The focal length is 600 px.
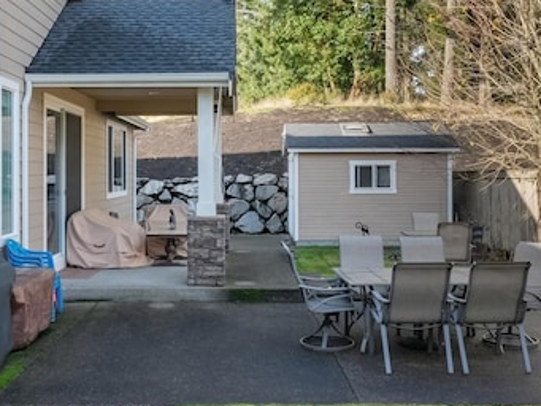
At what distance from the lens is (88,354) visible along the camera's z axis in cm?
543

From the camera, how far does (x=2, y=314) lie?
4772mm

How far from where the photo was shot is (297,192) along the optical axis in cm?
1412

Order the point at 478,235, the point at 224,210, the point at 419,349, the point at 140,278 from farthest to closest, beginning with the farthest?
the point at 478,235 → the point at 224,210 → the point at 140,278 → the point at 419,349

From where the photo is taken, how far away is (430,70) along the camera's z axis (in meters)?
13.4

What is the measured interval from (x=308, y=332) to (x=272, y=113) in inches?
637

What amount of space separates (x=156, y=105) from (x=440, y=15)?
5.75 metres

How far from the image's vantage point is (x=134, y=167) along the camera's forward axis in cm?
1461

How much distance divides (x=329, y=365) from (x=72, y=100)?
20.0 ft

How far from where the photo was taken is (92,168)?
10.3 m

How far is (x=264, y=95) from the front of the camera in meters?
28.9

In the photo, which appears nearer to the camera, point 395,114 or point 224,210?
point 224,210

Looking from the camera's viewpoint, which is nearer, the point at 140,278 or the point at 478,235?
the point at 140,278

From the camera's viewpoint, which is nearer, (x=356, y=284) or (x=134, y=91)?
(x=356, y=284)

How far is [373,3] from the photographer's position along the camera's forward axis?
75.7 feet

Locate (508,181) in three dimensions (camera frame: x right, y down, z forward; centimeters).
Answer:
(487, -46, 1252)

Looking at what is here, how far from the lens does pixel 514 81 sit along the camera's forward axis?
1078cm

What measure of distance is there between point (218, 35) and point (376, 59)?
1736 centimetres

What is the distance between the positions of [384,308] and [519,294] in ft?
3.78

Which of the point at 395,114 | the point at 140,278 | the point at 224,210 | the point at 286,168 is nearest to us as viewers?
the point at 140,278

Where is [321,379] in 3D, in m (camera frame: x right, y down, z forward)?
(0.40, 1.42, 4.90)

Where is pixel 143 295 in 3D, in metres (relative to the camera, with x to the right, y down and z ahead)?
(-1.60, 1.16, 7.46)

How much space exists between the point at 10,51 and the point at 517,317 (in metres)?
6.13
